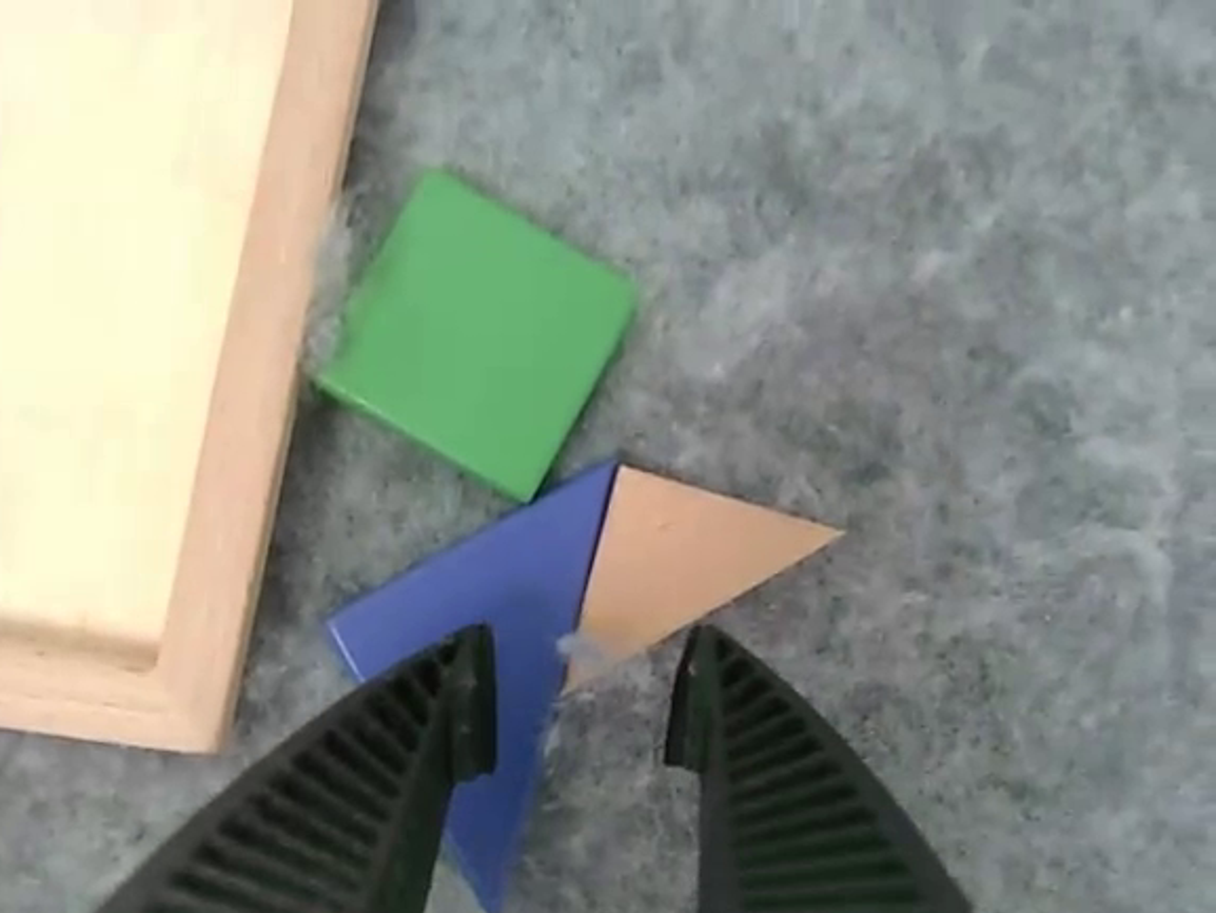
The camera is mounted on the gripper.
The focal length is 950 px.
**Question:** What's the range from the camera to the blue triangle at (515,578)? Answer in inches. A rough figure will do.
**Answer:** around 5in

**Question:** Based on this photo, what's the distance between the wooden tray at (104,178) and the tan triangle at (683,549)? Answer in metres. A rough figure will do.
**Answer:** around 0.10m

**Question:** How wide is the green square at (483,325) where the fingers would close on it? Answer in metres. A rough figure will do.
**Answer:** around 0.04m

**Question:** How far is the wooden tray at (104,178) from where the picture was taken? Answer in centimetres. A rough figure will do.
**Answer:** around 14cm

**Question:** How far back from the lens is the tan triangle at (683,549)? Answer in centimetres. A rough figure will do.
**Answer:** around 14cm

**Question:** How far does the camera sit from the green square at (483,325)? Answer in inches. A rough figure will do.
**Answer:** around 5in

